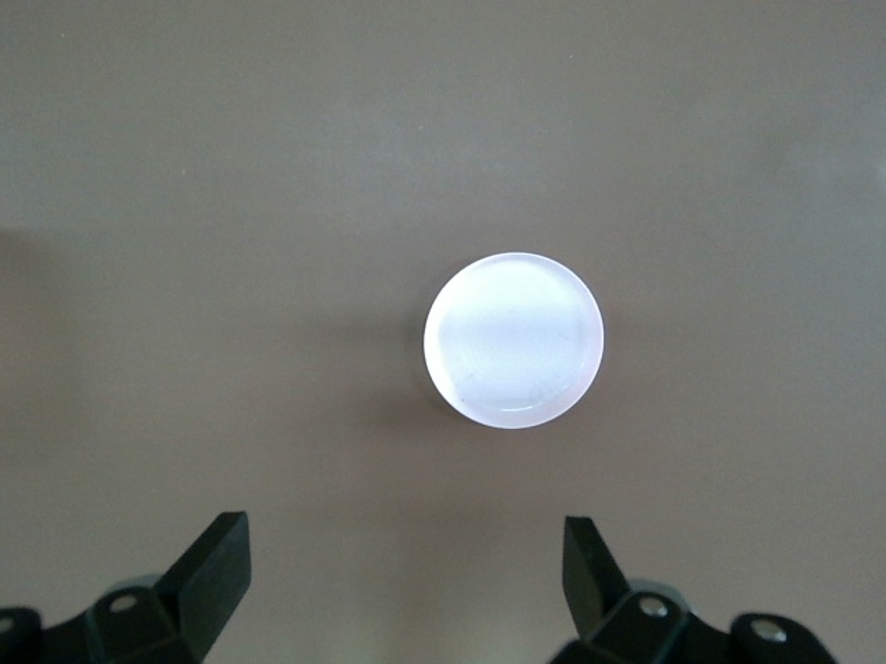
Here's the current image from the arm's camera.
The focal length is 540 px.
Q: What planar move lines the claw up with the empty pink plate at (512, 342), no forward motion?
[A] right: 8.4 cm and up: 0.5 cm
[B] left: 8.4 cm and up: 0.5 cm
A: A
Q: tcp to the empty pink plate at (512, 342) along the approach axis, how far
[A] 19.3 cm
[B] 4.4 cm
[C] 9.2 cm
[D] 40.2 cm
A: D
